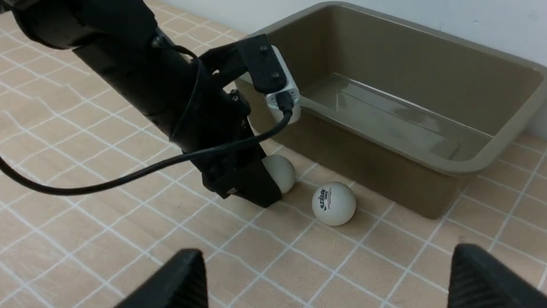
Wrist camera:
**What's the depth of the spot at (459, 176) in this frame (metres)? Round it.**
0.42

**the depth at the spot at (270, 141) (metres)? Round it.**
0.58

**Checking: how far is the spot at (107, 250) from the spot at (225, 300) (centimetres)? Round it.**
12

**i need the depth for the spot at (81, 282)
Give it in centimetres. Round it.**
44

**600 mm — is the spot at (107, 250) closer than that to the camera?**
Yes

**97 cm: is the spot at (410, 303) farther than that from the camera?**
No

